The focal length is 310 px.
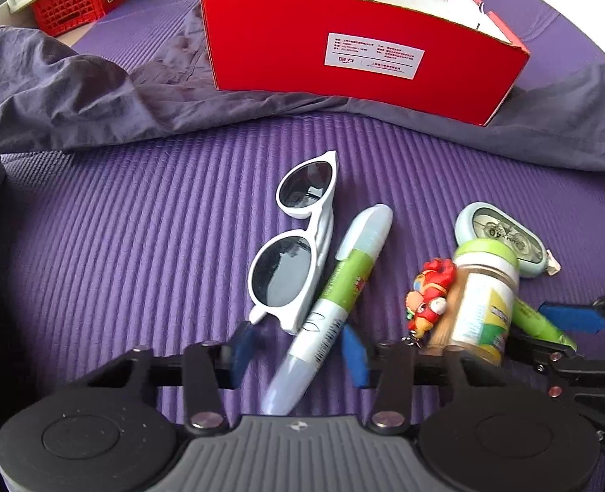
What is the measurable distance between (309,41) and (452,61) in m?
0.122

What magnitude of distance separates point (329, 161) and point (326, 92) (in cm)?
10.6

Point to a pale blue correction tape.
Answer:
[503,235]

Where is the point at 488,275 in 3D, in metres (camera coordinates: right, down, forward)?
(0.100, 0.015, 0.144)

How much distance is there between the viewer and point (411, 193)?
0.722 feet

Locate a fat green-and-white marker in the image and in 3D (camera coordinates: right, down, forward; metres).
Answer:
(342, 285), at (0.021, 0.021, 0.163)

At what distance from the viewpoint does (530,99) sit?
25.4cm

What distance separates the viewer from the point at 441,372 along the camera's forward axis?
0.087 metres

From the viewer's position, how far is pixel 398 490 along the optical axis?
3.9 cm

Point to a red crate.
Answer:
(74, 7)

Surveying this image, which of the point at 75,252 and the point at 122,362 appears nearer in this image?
the point at 122,362

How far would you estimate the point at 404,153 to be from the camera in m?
0.241

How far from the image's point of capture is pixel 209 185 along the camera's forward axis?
215 millimetres

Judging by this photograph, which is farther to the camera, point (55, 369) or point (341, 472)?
point (55, 369)

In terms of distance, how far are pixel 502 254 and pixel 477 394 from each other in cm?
11.5

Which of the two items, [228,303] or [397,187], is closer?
[228,303]

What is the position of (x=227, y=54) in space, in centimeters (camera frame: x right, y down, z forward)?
(-6.4, -16.5, 22.4)

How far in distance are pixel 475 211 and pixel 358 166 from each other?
3.75 inches

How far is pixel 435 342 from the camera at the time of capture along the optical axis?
141mm

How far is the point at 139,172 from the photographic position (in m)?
0.222

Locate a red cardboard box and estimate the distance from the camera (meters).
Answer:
(363, 57), 0.220 meters

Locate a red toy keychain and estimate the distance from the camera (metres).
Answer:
(429, 297), 0.155 metres

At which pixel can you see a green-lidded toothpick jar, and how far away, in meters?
(482,297), 0.138 meters
